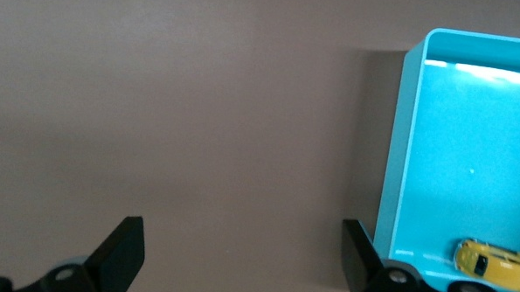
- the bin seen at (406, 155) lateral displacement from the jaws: 16.6 cm to the right.
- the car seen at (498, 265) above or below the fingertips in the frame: Below.
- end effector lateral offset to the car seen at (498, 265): 30.4 cm to the right.
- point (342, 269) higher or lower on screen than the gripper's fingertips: Lower.
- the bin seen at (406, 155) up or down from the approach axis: Down.
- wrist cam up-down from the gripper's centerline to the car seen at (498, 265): 17.3 cm down.
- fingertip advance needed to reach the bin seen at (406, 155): 20.4 cm.
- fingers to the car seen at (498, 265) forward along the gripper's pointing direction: 23.7 cm.
